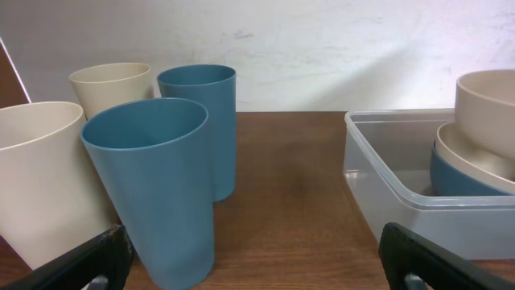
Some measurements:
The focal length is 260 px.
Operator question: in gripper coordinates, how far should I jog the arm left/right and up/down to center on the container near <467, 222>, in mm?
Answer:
The gripper should go 189 millimeters right and 92 millimeters down.
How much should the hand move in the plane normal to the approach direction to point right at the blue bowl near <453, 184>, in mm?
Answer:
Aligning the claw with the blue bowl near <453, 184> in the gripper frame takes 230 millimeters right and 102 millimeters down.
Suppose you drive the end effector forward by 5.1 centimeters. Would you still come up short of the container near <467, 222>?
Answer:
Yes.
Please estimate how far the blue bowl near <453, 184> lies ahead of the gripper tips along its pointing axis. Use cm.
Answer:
18.3 centimeters along the approach axis.
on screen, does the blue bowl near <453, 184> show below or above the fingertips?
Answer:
The blue bowl near <453, 184> appears above the fingertips in the picture.
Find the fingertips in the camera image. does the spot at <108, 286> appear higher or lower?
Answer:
The spot at <108, 286> is lower in the camera image.
